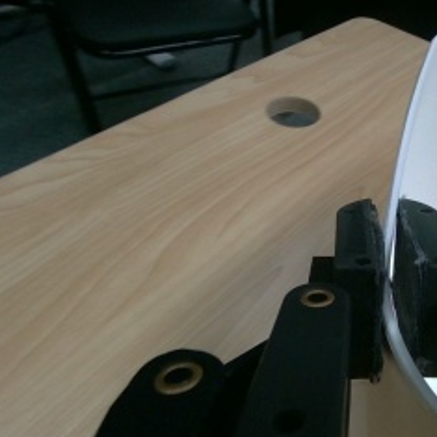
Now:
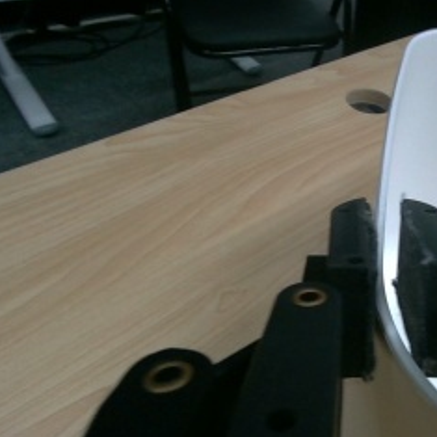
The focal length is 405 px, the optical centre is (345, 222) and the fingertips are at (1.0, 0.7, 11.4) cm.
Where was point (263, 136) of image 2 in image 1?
[170, 173]
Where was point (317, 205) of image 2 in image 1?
[244, 251]
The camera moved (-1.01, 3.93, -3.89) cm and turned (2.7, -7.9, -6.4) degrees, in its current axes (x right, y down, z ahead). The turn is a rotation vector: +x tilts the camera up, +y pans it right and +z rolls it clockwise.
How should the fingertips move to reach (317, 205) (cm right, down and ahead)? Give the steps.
In image 1: (244, 251)
Lens distortion: small
Without the rotation = (244, 251) rotated by (-2.7, 7.9, 6.4) degrees = (298, 261)
Shift in y = 261 - 205 = 56 px
Pixels from centre = 261 - 222 = 39 px
Depth = (focal length * move down - pixels from centre * move ahead) / shift = (405 * 3.93 - 39 * (-3.89)) / 56 = (1591.65 - (-151.71)) / 56 = 1743.36 / 56 = 31.1 cm
Right of the camera = (x - centre x) * depth / focal length = (317 - 345) * 31.1 / 405 = -2.2 cm
Down from the camera = (y - centre y) * depth / focal length = (205 - 222) * 31.1 / 405 = -1.3 cm
From the fingertips = (right, down, depth) - fingertips = (-2.2, -1.3, 31.1) - (1.0, 0.7, 11.4) = (-3.2, -2.0, 19.7) cm
Is that point where the fingertips would close? no
